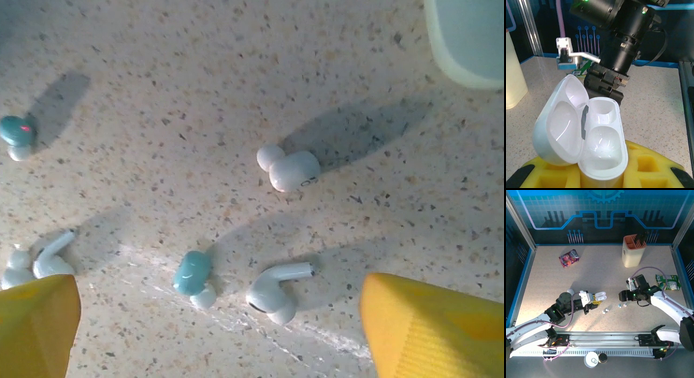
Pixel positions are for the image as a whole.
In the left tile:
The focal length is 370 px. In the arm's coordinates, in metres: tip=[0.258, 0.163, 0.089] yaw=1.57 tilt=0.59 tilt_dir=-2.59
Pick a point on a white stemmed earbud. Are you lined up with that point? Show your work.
White stemmed earbud: at (277, 289)
Going straight down, the gripper lands at: (275, 238)
Error right in the image ≈ 0.002 m
Error up in the image ≈ -0.020 m
Image right, in the arm's axes = (cos(yaw), sin(yaw)) = (cos(1.57), sin(1.57)) = (0.001, 1.000)
Image up, in the arm's axes = (-sin(yaw), cos(yaw)) = (-1.000, 0.001)
Move = error right * image right + error up * image up = 0.002 * (0.001, 1.000) + (-0.020) * (-1.000, 0.001) = (0.020, 0.002) m
New position = tip + move = (0.258, 0.163) + (0.020, 0.002) = (0.278, 0.165) m
Length of the move = sqrt(0.020^2 + 0.002^2) = 0.02010 m
Lined up (within 0.02 m)? 0.02010 >= 0.02, so no
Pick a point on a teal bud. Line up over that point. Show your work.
Teal bud: at (194, 275)
Going straight down, the gripper lands at: (275, 238)
Error right in the image ≈ -0.036 m
Error up in the image ≈ -0.016 m
Image right, in the arm's axes = (cos(yaw), sin(yaw)) = (cos(1.57), sin(1.57)) = (0.001, 1.000)
Image up, in the arm's axes = (-sin(yaw), cos(yaw)) = (-1.000, 0.001)
Move = error right * image right + error up * image up = -0.036 * (0.001, 1.000) + (-0.016) * (-1.000, 0.001) = (0.016, -0.036) m
New position = tip + move = (0.258, 0.163) + (0.016, -0.036) = (0.274, 0.127) m
Length of the move = sqrt(0.016^2 + (-0.036)^2) = 0.039 m
Lined up to begin with (within 0.02 m)? 0.039 >= 0.02, so no
